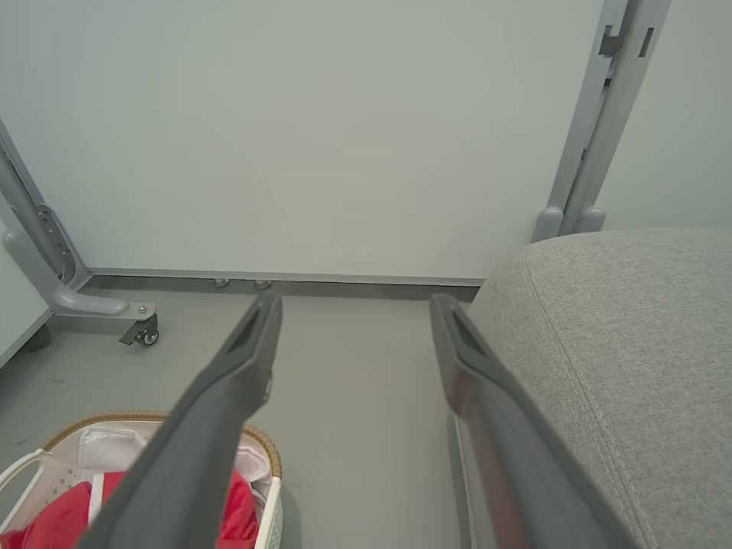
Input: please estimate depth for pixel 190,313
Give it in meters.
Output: 0.801 meters
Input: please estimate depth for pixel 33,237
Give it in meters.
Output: 0.666 meters
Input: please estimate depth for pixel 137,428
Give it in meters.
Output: 0.444 meters
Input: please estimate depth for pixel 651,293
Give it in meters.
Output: 0.301 meters
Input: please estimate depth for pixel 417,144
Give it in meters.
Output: 0.602 meters
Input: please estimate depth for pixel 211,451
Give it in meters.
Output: 0.066 meters
